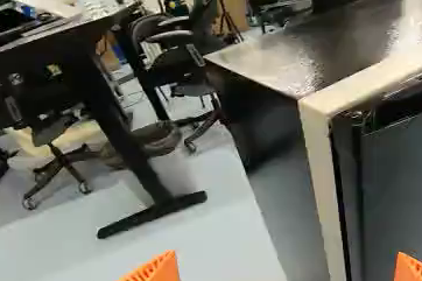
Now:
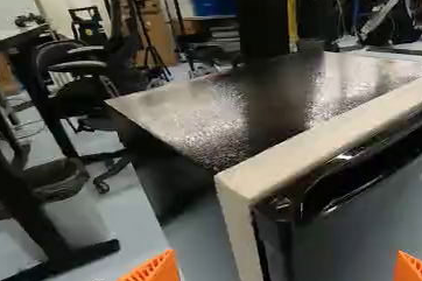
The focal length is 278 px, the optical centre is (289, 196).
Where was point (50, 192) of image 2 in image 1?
[155, 149]
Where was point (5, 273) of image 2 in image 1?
[124, 214]
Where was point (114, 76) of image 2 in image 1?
[198, 43]
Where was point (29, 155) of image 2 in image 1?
[133, 122]
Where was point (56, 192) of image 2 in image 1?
[159, 149]
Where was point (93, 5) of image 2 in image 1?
out of view
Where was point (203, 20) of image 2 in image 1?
out of view
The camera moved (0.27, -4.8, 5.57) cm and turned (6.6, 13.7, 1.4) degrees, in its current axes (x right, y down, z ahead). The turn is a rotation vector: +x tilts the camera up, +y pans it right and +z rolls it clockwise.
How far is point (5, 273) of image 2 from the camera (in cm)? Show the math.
Match in image 1: (124, 214)
Lens distortion: too large to triangulate
Estimated depth ≈ 119.4 cm
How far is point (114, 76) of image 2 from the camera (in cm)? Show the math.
Match in image 1: (198, 43)
Lens distortion: small
Corrected for the turn = (198, 43) rotated by (-6.6, -13.7, -1.4) degrees = (121, 71)
Parallax in x = 121 - 114 = 7 px, too small to triangulate
Estimated depth ≈ 127.5 cm
